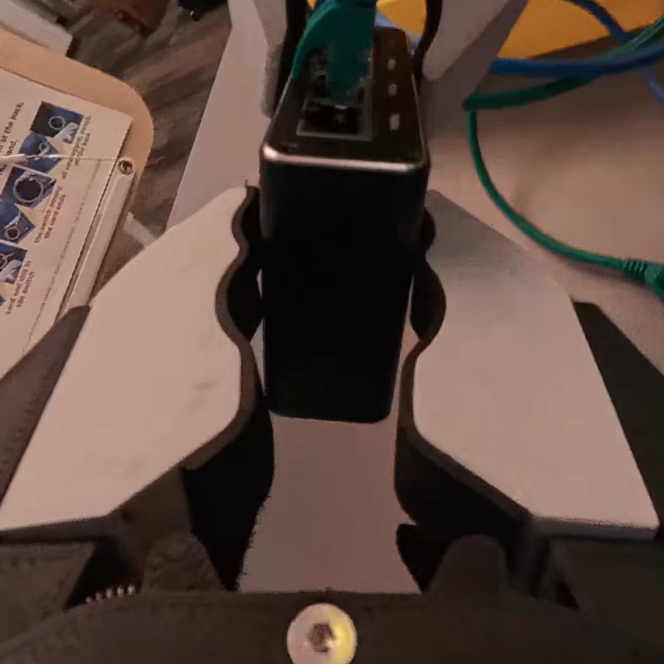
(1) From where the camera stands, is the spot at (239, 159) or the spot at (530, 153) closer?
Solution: The spot at (530, 153).
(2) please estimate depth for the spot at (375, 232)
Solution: Approximately 9.7 cm.
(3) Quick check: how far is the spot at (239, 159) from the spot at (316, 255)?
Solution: Approximately 53.6 cm.
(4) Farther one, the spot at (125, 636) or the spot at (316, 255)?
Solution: The spot at (316, 255).
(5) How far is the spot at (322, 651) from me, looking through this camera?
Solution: Approximately 5.9 cm.
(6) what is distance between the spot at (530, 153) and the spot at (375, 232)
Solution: Approximately 30.8 cm.
